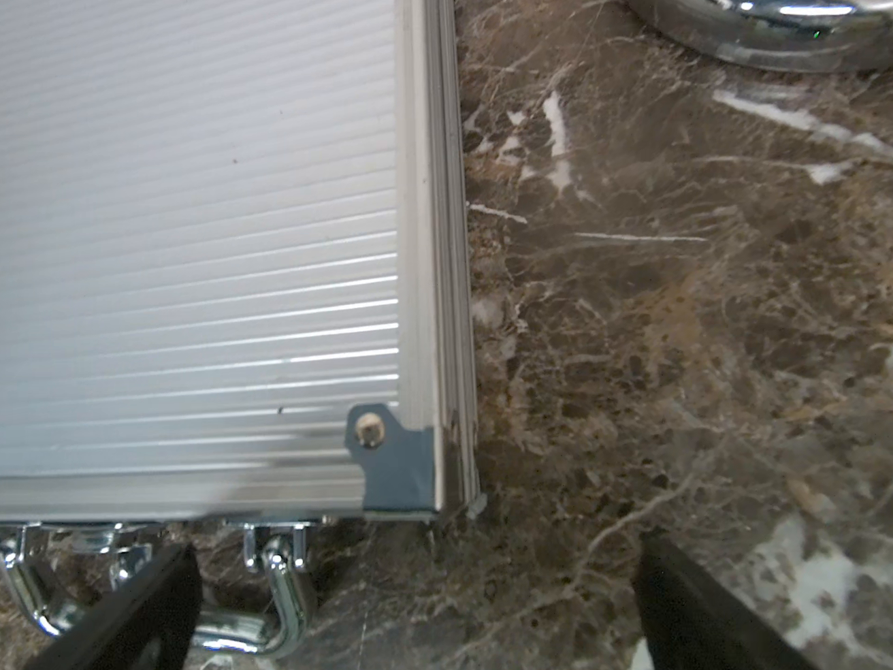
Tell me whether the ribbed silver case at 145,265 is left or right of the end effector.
Left.
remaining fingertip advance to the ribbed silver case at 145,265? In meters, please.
0.046 meters.
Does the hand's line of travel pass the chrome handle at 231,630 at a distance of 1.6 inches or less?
No.
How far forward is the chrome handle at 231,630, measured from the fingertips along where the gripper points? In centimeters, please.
2.5 centimeters.
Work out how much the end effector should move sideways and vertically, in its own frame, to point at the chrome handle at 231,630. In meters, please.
Left 0.060 meters / down 0.064 meters.
